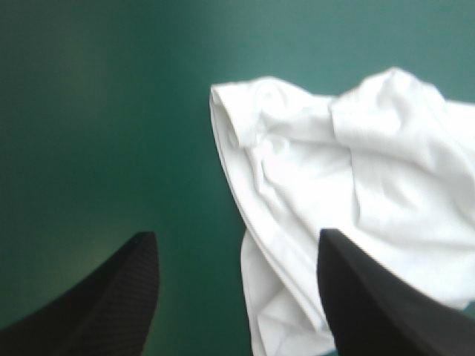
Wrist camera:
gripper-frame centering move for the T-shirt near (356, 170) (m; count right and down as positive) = +0.11, +0.05
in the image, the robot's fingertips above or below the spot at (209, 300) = above
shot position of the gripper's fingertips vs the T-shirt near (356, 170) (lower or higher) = lower
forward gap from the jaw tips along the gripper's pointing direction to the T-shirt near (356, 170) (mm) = 191
